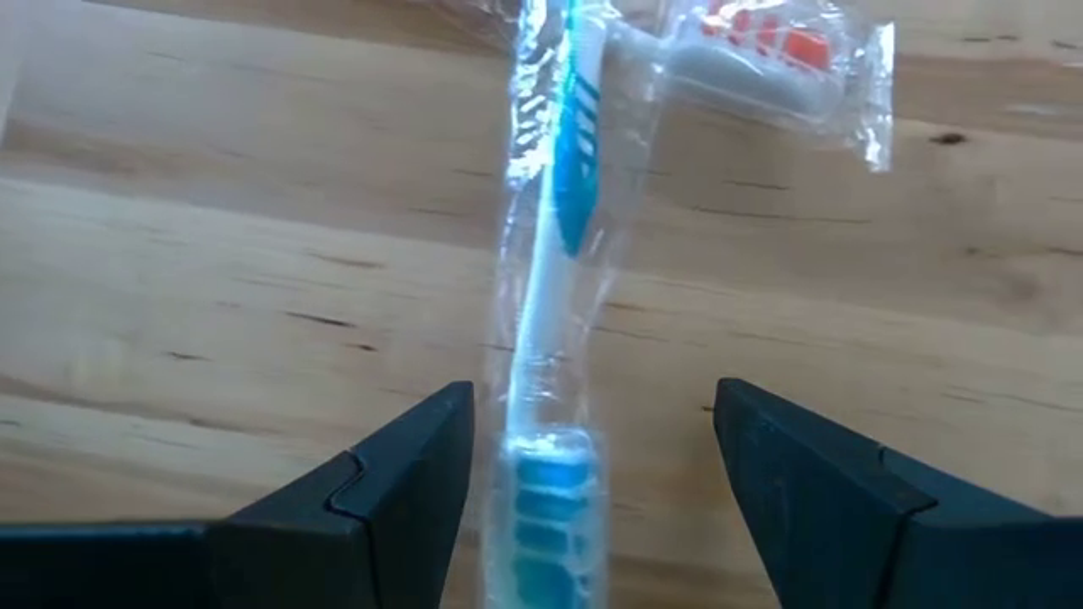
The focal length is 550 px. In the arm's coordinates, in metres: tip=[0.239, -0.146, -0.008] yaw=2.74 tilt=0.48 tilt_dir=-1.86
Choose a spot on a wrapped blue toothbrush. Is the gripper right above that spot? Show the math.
Wrapped blue toothbrush: pixel (550, 288)
Where the gripper would land: (605, 396)
Gap right in the image ≈ -0.010 m
Gap up in the image ≈ 0.022 m
Image right, in the arm's axes = (cos(yaw), sin(yaw)) = (cos(2.74), sin(2.74)) = (-0.920, 0.391)
Image up, in the arm's axes = (-sin(yaw), cos(yaw)) = (-0.391, -0.920)
Move = gap right × image right + gap up × image up = -0.010 × (-0.920, 0.391) + 0.022 × (-0.391, -0.920) = (0.001, -0.024) m
Target = tip + move = (0.239, -0.146) + (0.001, -0.024) = (0.240, -0.170) m
Distance to move = √(0.001² + (-0.024)²) = 0.024 m
Lined up (within 0.02 m)? 0.024 ≥ 0.02, so no
